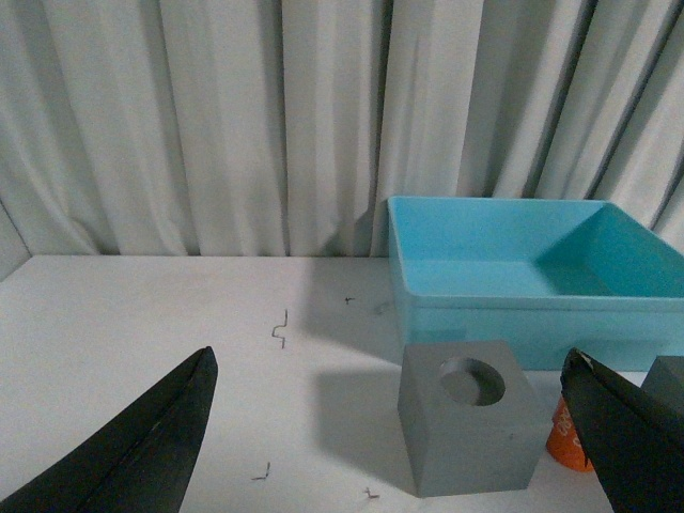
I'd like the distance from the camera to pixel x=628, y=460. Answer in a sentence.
Measured from the camera, pixel x=628, y=460 is 0.080 m away.

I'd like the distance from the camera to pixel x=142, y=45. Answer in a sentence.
Measured from the camera, pixel x=142, y=45 is 0.491 m away.

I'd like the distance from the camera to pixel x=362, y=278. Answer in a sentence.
Measured from the camera, pixel x=362, y=278 is 0.598 m away.

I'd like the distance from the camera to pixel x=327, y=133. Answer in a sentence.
Measured from the camera, pixel x=327, y=133 is 0.533 m away.

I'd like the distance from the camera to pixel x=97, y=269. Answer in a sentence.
Measured from the camera, pixel x=97, y=269 is 0.611 m away.

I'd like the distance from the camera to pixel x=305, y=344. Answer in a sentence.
Measured from the camera, pixel x=305, y=344 is 0.483 m away.

